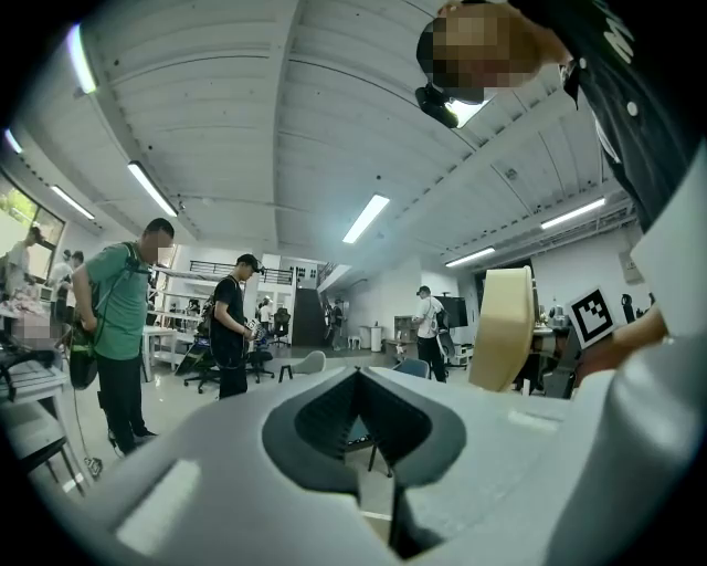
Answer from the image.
### Report the depth value at the spot at pixel column 441, row 301. Report lengths in centimetres. Number only.
328

### whats closer to the camera the spot at pixel column 424, row 216 or the spot at pixel column 396, row 283
spot at pixel column 424, row 216

### Distance between the spot at pixel column 303, row 136 and the spot at pixel column 424, row 216 please
Report lengths in centimetres. Number only.
212

### The spot at pixel column 373, row 304 is how far from the spot at pixel column 396, row 283? Report lengths in centimetres. Number only.
117

### The spot at pixel column 418, row 185 — depth? Report lengths in centimetres. Number only.
192

